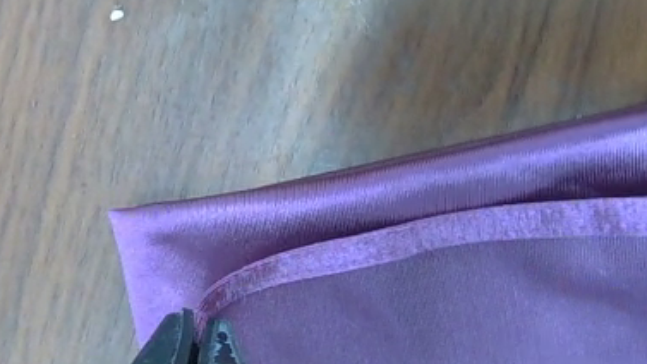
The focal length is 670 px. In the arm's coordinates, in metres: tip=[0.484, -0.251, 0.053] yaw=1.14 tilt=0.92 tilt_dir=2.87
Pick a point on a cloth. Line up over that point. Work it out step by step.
Cloth: at (543, 303)
Spot straight below the gripper: (229, 321)
Error right in the image ≈ 0.080 m
Error up in the image ≈ 0.006 m
Image right, in the arm's axes = (cos(yaw), sin(yaw)) = (cos(1.14), sin(1.14)) = (0.418, 0.909)
Image up, in the arm's axes = (-sin(yaw), cos(yaw)) = (-0.909, 0.418)
Move = error right × image right + error up × image up = 0.080 × (0.418, 0.909) + 0.006 × (-0.909, 0.418) = (0.028, 0.075) m
New position = tip + move = (0.484, -0.251) + (0.028, 0.075) = (0.512, -0.176) m
Distance to move = √(0.028² + 0.075²) = 0.080 m
Lined up to begin with (within 0.02 m)? 0.080 ≥ 0.02, so no
